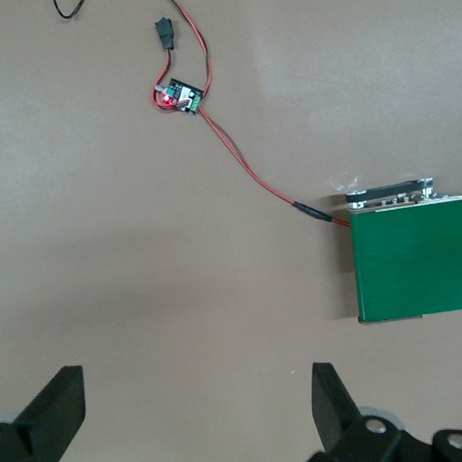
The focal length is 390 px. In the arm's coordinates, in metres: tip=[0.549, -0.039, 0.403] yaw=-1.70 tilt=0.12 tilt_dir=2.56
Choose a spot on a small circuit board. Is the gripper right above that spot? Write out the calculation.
Small circuit board: at (187, 97)
Spot straight below the gripper: (232, 215)
Gap right in the picture ~ -0.058 m
Gap up in the picture ~ 0.166 m
Picture right, in the arm's axes = (cos(yaw), sin(yaw)) = (cos(-1.70), sin(-1.70)) = (-0.129, -0.992)
Picture up, in the arm's axes = (-sin(yaw), cos(yaw)) = (0.992, -0.129)
Move = gap right * picture right + gap up * picture up = -0.058 * (-0.129, -0.992) + 0.166 * (0.992, -0.129) = (0.172, 0.036) m
New position = tip + move = (0.549, -0.039) + (0.172, 0.036) = (0.721, -0.003) m
Distance to move = sqrt(0.172**2 + 0.036**2) = 0.176 m
Lined up (within 0.02 m)? 0.176 >= 0.02, so no
